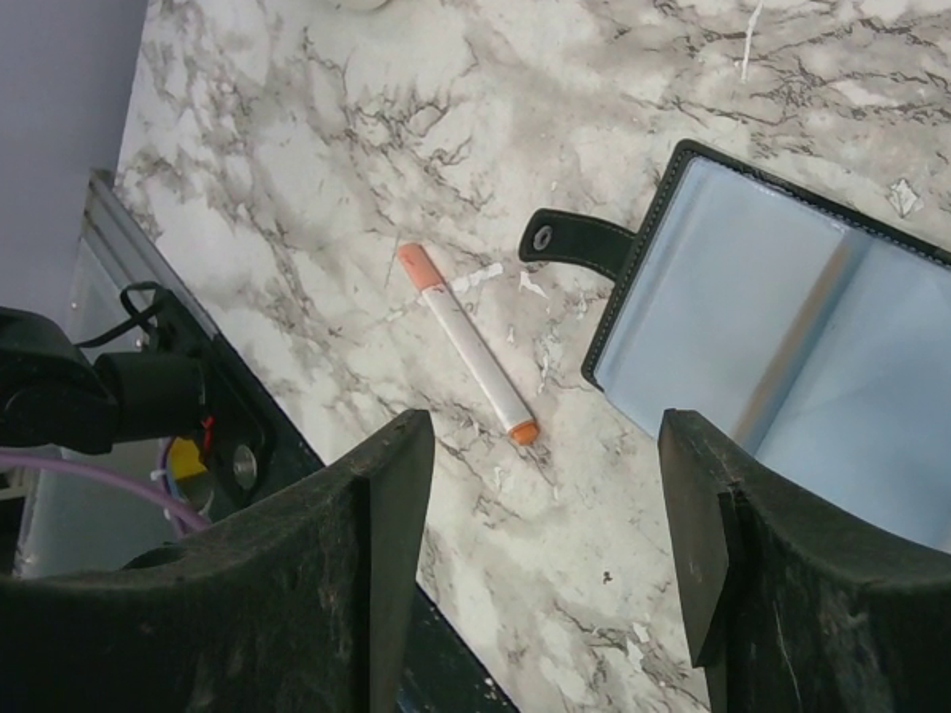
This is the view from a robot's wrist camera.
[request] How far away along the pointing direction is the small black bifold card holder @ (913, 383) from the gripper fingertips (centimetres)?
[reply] 3.4 cm
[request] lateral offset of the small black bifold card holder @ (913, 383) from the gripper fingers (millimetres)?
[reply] Right 104 mm
